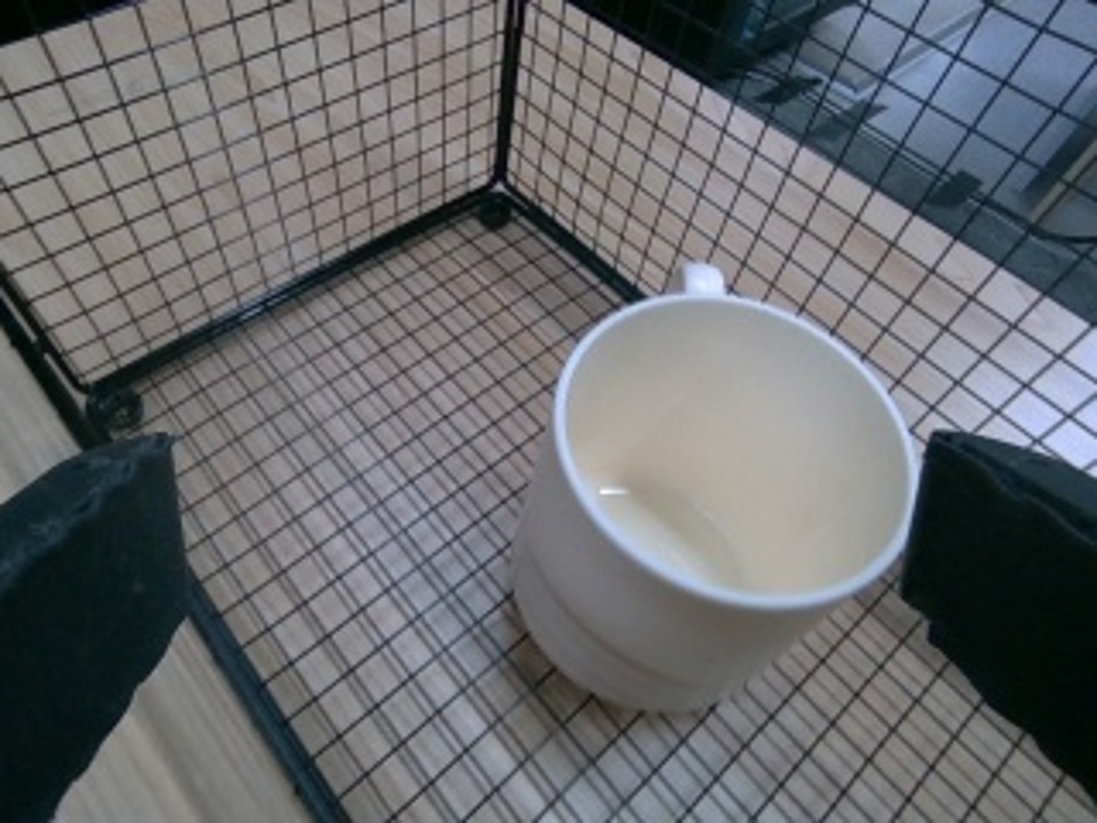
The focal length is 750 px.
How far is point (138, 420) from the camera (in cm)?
26.7
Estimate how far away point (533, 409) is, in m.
0.278
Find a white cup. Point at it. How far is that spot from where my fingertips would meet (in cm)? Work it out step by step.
Where the fingertips would meet: at (536, 468), depth ~ 11.2 cm
White cup: at (711, 498), depth ~ 23.9 cm
Ahead = object depth - fingertip depth = 23.9 - 11.2 = 12.7 cm
Right of the fingertips ~ 6.6 cm
Down from the fingertips ~ 1.9 cm
Straight-line distance = sqrt(ahead**2 + right**2 + down**2) = sqrt(12.7**2 + 6.6**2 + 1.9**2) = 14.4 cm
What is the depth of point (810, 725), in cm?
21.9
